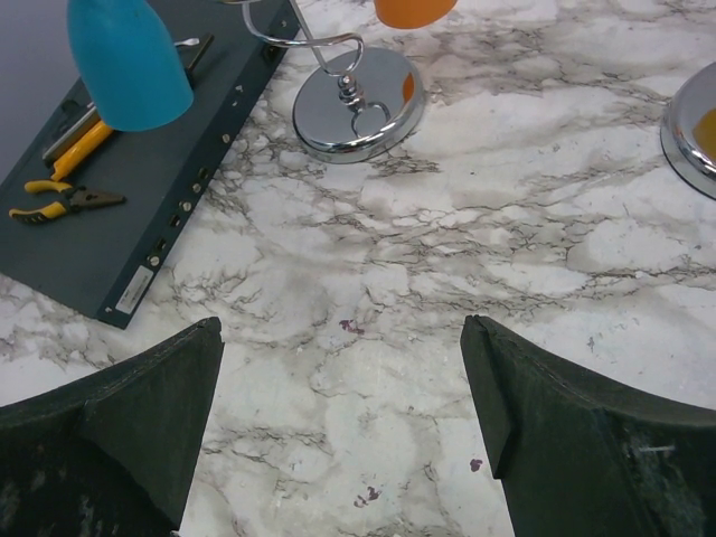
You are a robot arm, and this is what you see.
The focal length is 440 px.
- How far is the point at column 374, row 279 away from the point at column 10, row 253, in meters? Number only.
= 0.435
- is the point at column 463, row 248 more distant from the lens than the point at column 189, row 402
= yep
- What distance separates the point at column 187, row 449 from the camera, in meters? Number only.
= 0.120
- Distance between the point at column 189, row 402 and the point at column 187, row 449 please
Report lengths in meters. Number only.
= 0.013
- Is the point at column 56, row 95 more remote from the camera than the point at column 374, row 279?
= yep
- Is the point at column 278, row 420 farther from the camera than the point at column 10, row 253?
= nope
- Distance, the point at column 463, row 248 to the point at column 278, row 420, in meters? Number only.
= 0.216
